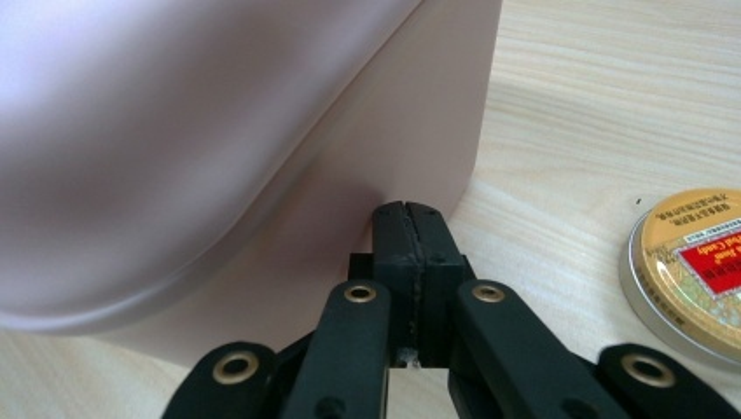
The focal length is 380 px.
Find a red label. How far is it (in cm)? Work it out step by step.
Position in the image: (712, 257)
Edge pixels: (709, 244), (724, 292)
Span in pixels = √((724 - 709)² + (292 - 244)²) = 50 px
Actual span ≈ 1.9 cm
Distance from the camera = focal length · actual span / span in pixels = 380 · 1.9 / 50 = 14.4 cm
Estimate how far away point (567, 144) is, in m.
0.209
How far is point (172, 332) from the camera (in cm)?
7.3
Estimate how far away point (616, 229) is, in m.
0.178
